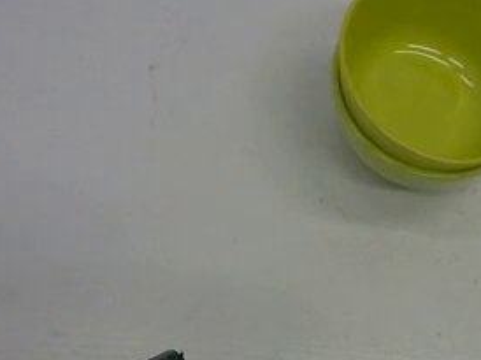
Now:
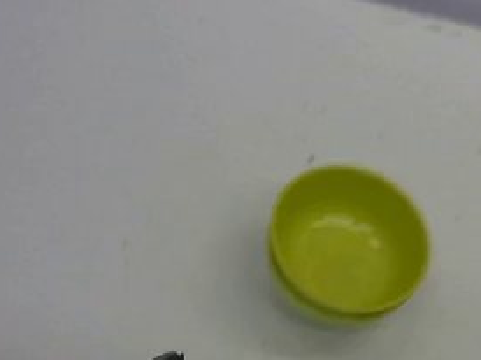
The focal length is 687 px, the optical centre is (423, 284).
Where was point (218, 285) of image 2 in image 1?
[268, 126]
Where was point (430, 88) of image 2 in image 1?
out of view
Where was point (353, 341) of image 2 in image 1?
[433, 207]
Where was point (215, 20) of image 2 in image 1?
out of view
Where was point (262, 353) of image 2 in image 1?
[321, 214]
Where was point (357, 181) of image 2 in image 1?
out of view
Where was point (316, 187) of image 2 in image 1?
out of view
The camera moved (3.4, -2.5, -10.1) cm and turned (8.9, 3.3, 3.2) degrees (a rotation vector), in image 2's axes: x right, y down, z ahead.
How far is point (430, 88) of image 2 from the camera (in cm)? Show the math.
In image 1: out of view, so can't triangulate
Estimated depth ≈ 65.9 cm
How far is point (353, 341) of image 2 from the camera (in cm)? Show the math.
In image 1: (433, 207)
Lens distortion: small
With the camera's turn undone = (433, 207) rotated by (-8.9, -3.3, -3.2) degrees = (392, 315)
Parallax in x = 392 - 353 = 39 px
Pixels from centre = 392 - 423 = -31 px
Depth = (focal length · move right - pixels from centre · move ahead) / parallax = (687 · 3.4 - (-31) · (-10.1)) / 39 = (2335.8 - 313.1) / 39 = 2022.7 / 39 = 51.9 cm
